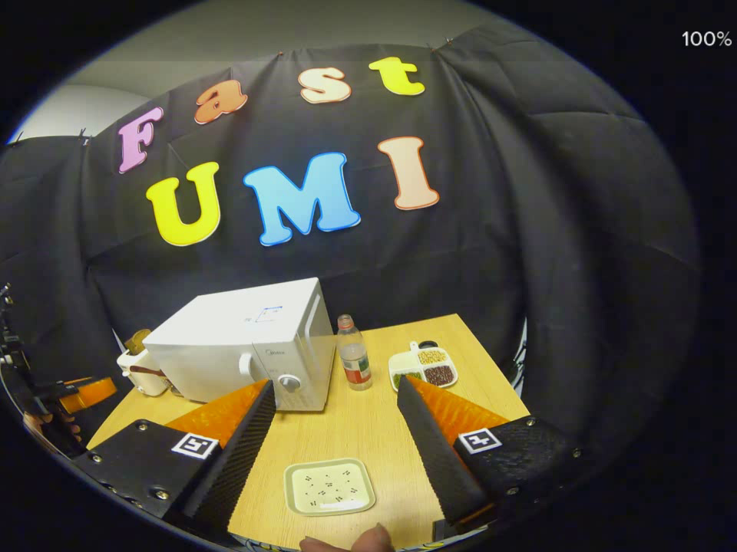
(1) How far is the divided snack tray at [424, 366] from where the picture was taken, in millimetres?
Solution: 527 millimetres.
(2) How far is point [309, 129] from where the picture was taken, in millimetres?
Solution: 610 millimetres.
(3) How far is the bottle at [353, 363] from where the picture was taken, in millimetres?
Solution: 467 millimetres.
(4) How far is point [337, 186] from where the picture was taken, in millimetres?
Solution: 658 millimetres.
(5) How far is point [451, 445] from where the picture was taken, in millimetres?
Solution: 70 millimetres.
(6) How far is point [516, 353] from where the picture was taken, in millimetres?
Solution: 870 millimetres.
